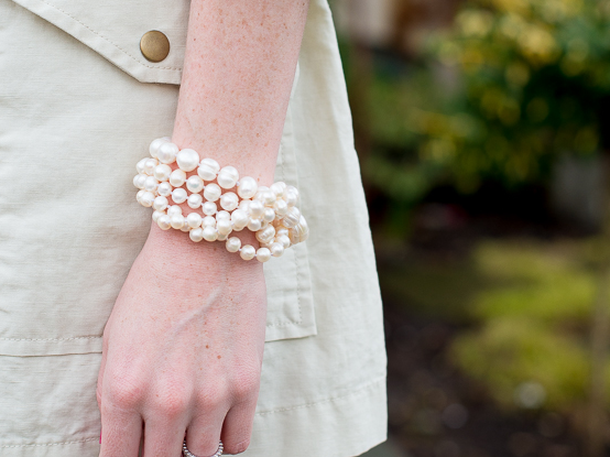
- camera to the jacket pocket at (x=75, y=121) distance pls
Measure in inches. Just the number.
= 28.7
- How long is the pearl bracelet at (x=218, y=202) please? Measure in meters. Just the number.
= 0.085
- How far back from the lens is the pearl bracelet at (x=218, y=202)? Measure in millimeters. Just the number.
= 708
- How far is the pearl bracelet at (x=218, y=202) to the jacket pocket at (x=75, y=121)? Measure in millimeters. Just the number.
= 83
